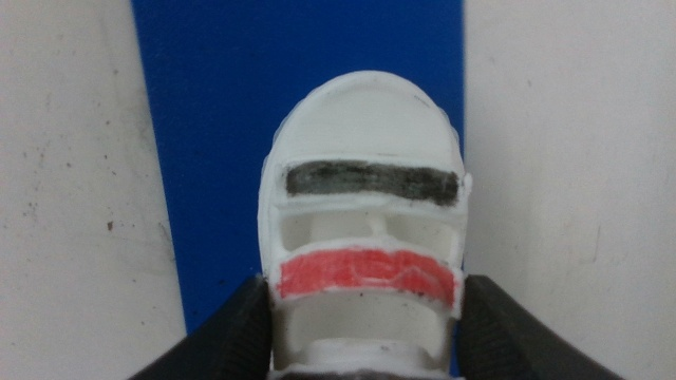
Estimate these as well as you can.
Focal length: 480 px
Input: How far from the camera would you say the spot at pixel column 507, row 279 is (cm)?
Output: ~18.3 cm.
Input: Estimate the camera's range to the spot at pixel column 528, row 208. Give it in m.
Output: ~0.178 m.
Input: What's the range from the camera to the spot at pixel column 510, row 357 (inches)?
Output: ~3.4 in.
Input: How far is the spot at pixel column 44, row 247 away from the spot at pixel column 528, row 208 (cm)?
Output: ~16.5 cm.
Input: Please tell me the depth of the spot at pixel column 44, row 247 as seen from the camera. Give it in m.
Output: ~0.147 m.
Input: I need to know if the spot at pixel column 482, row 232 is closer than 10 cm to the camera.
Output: No.
